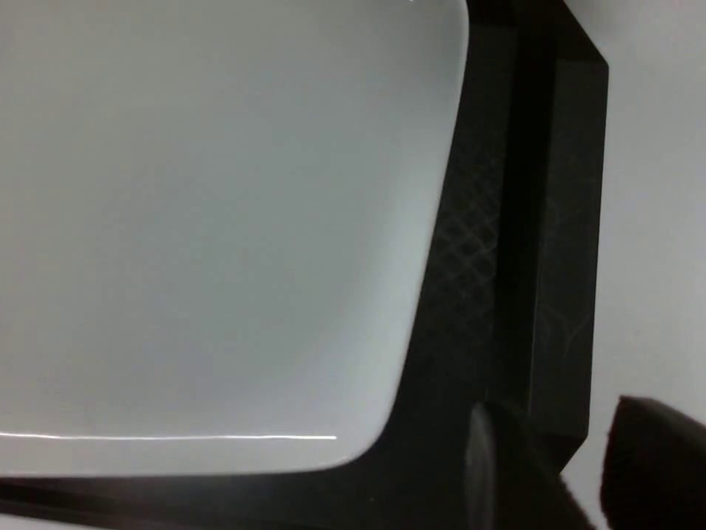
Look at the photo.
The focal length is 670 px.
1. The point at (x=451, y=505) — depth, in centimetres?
I'd say 30.3 centimetres.
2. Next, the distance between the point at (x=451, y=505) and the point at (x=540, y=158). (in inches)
Close to 6.4 inches.
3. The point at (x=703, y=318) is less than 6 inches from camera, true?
no
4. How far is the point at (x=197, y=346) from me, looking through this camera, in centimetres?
Estimated at 29.1 centimetres.
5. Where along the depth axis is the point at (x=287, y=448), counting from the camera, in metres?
Depth: 0.300 metres.
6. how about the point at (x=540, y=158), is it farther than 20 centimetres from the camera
yes
